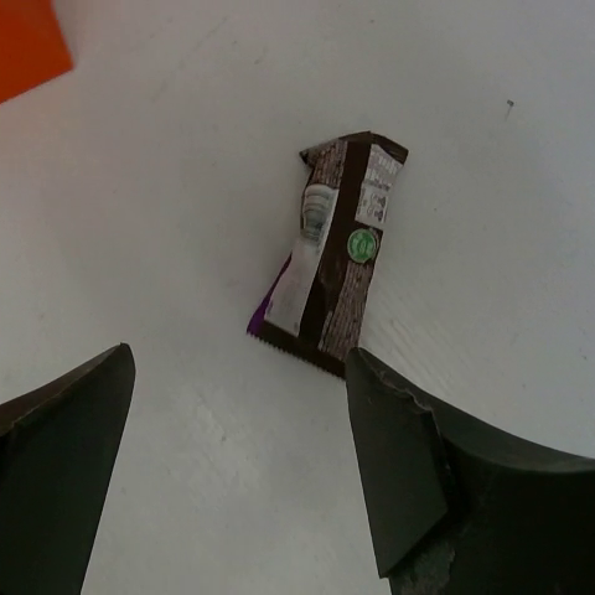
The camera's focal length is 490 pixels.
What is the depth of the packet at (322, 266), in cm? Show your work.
True size ~ 12.6 cm
Edges: (296, 355), (364, 132)
Size in the image = sqrt((364 - 296)**2 + (355 - 132)**2) = 233 px
Depth = focal length * true size / size in the image = 490 * 12.6 / 233 = 26.5 cm
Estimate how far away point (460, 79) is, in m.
0.263
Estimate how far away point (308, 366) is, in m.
0.274
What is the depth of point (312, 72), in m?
0.273
